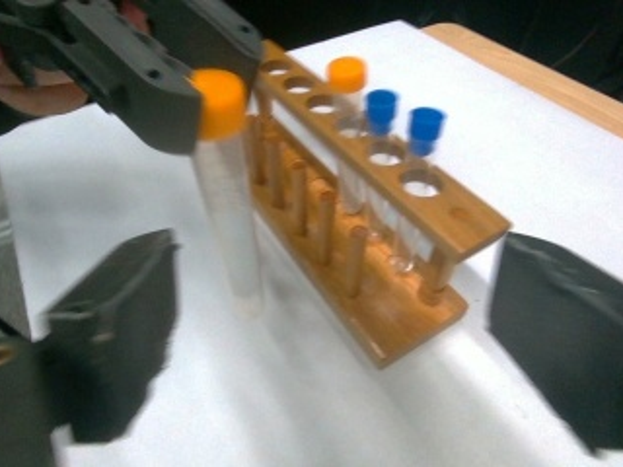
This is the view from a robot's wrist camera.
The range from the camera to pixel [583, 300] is 69 mm.
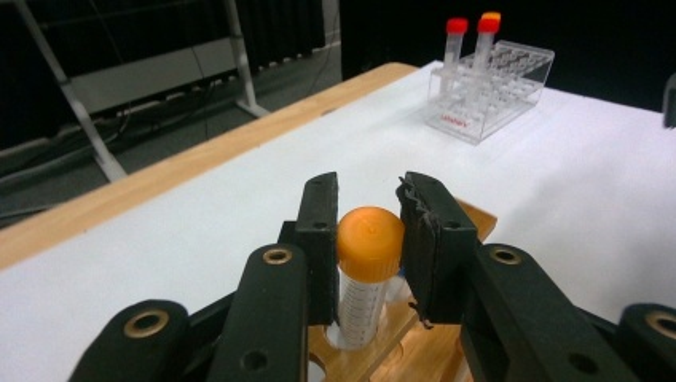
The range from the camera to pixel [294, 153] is 415 mm.
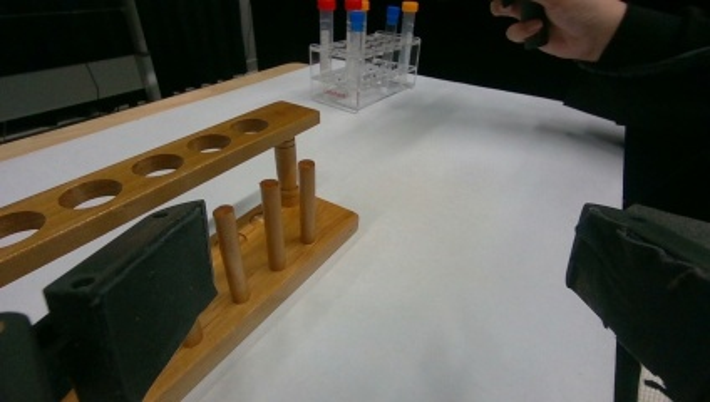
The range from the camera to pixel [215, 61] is 2434 mm.
